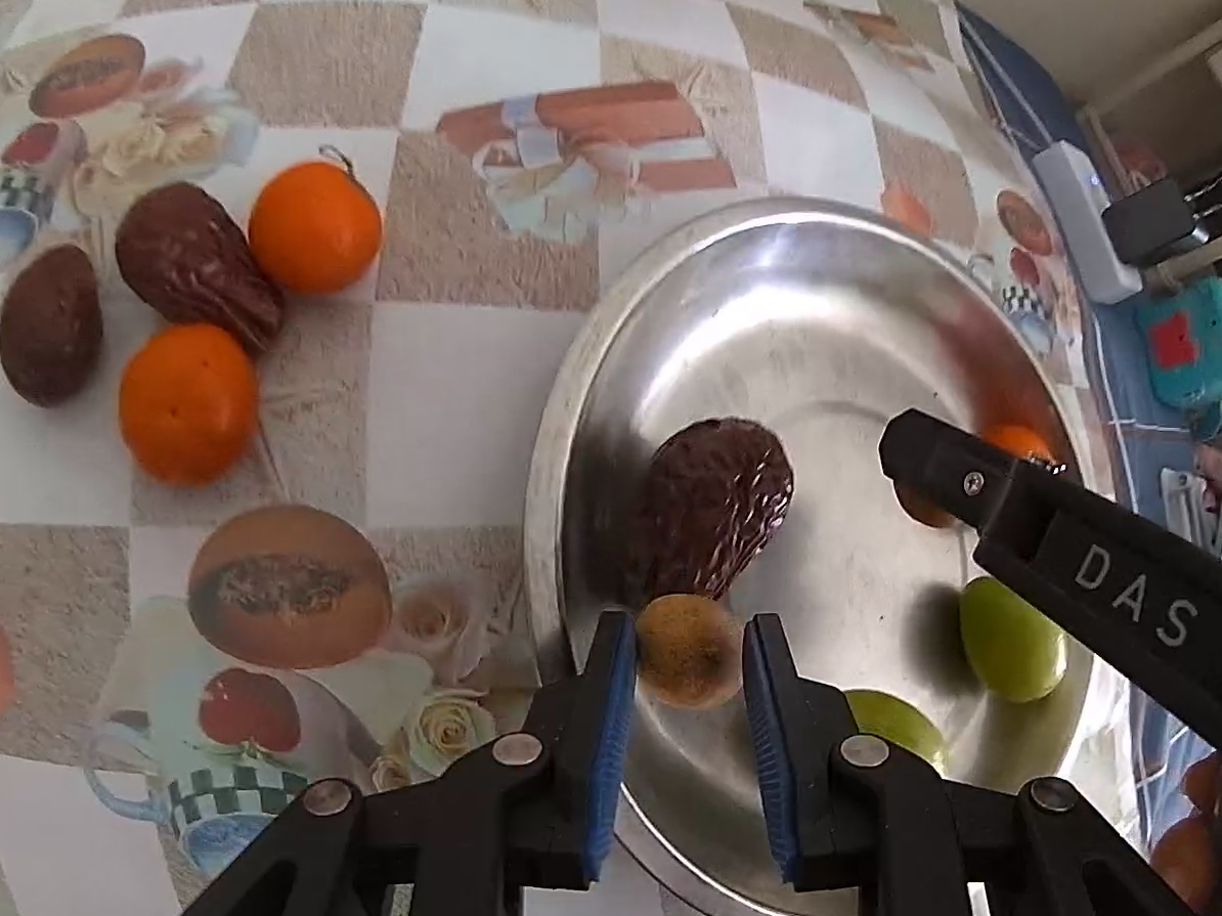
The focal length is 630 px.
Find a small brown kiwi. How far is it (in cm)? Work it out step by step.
Pixel: (688, 651)
Edge pixels: (687, 595), (687, 707)
Apparent size = 707 - 595 = 112 px
Real size ≈ 2.2 cm
Distance = focal length * real size / apparent size = 630 * 2.2 / 112 = 12.4 cm
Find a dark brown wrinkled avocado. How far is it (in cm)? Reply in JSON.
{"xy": [718, 508], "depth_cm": 14.4}
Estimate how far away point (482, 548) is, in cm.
14.5
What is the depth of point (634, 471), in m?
0.16
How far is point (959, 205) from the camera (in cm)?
26.0
